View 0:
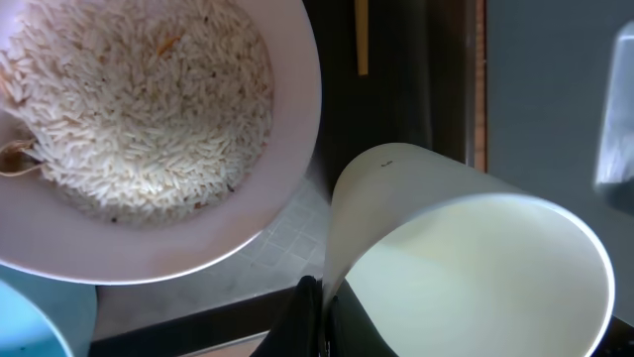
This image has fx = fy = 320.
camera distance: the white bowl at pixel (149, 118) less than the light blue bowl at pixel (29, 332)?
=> Yes
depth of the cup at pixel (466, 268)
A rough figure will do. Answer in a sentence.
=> Seen from the camera, the cup at pixel (466, 268) lies at a depth of 13 centimetres.
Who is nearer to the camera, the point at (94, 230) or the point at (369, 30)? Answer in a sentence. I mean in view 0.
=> Between the point at (369, 30) and the point at (94, 230), the nearer to the camera turns out to be the point at (94, 230).
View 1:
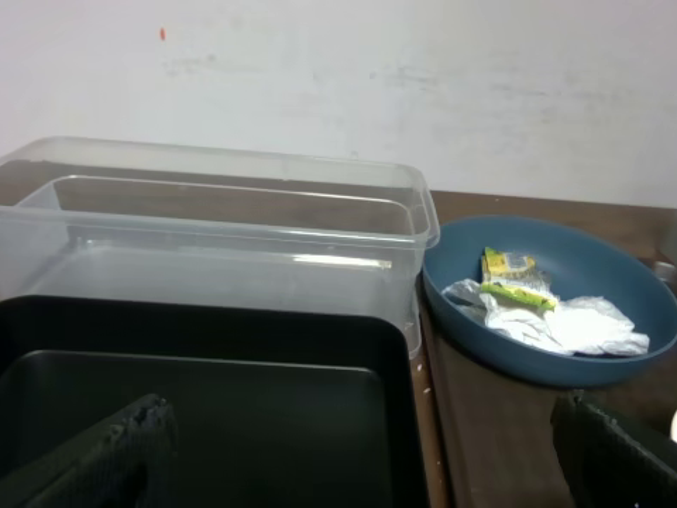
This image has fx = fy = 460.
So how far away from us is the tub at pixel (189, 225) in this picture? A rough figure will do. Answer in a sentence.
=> From where the picture was taken, the tub at pixel (189, 225) is about 29 centimetres away.
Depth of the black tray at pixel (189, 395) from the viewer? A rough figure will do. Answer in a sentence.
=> Along the camera's viewing axis, the black tray at pixel (189, 395) is 30 centimetres out.
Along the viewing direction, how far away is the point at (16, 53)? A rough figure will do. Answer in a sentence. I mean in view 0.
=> Looking through the camera, the point at (16, 53) is about 11 centimetres away.
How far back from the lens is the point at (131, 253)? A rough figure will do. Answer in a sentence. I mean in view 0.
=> The photo places the point at (131, 253) at a depth of 11 centimetres.
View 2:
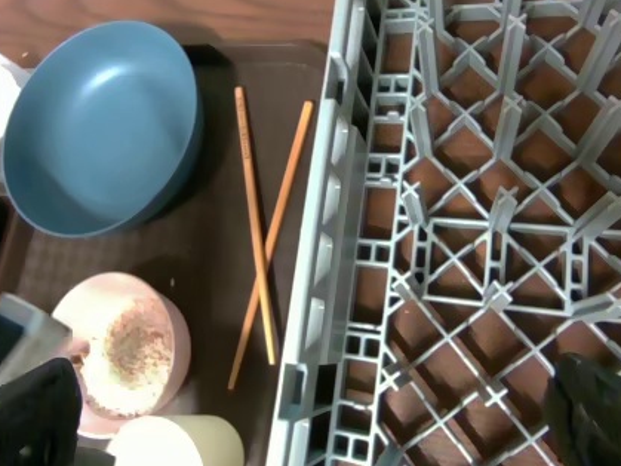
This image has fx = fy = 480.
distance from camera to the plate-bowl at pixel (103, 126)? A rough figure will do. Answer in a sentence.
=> From the lens, the plate-bowl at pixel (103, 126) is about 46 centimetres away.
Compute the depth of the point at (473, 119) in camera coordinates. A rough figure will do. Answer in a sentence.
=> Seen from the camera, the point at (473, 119) lies at a depth of 36 centimetres.
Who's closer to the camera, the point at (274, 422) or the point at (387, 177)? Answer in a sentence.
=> Between the point at (274, 422) and the point at (387, 177), the one more in the foreground is the point at (274, 422).
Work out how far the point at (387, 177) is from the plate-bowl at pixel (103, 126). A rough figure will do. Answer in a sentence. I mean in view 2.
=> Going straight from the point at (387, 177) to the plate-bowl at pixel (103, 126) covers 29 centimetres.
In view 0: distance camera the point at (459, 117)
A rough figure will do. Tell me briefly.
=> The depth of the point at (459, 117) is 15 centimetres.
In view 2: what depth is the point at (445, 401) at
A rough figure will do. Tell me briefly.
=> The point at (445, 401) sits 32 centimetres from the camera.
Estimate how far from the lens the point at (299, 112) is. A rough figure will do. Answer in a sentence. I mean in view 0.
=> The distance between the lens and the point at (299, 112) is 11 centimetres.
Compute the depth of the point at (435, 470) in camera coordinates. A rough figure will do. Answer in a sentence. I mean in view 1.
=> From where the picture was taken, the point at (435, 470) is about 26 centimetres away.
